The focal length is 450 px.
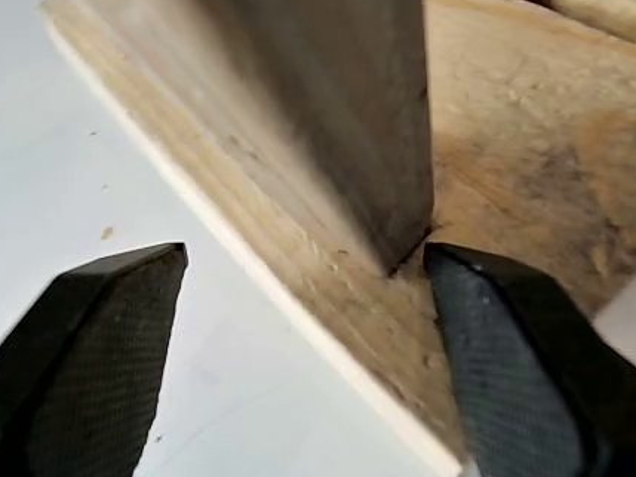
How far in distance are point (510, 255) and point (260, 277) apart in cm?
6.5

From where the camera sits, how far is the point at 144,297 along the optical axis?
0.080 m

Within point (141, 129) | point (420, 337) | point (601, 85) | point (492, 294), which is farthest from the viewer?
point (141, 129)

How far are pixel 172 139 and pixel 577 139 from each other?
0.405 ft

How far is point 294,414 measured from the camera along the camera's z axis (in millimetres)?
111

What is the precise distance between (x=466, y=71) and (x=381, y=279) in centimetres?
7.4

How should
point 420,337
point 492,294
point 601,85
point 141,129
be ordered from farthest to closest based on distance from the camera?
point 141,129 → point 601,85 → point 420,337 → point 492,294

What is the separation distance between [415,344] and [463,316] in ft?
0.076

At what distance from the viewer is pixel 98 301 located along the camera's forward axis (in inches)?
2.60

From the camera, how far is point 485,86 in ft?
0.437

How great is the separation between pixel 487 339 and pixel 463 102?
8.3cm

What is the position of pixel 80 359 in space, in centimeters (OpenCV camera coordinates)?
(-3.2, 1.6, 6.0)

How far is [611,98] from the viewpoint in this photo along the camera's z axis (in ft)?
0.395

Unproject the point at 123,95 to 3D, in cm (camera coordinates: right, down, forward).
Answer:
(-7.8, -5.7, 17.6)

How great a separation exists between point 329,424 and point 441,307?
41mm

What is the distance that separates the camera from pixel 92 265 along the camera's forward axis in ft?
0.252

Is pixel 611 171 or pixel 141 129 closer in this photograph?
pixel 611 171

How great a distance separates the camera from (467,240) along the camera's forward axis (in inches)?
4.33

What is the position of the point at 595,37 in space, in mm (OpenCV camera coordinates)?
(81, -59, 134)

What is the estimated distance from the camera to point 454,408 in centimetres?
9.4

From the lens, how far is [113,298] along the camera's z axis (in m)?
0.068

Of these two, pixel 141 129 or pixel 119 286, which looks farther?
pixel 141 129

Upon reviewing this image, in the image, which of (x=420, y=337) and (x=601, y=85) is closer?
(x=420, y=337)
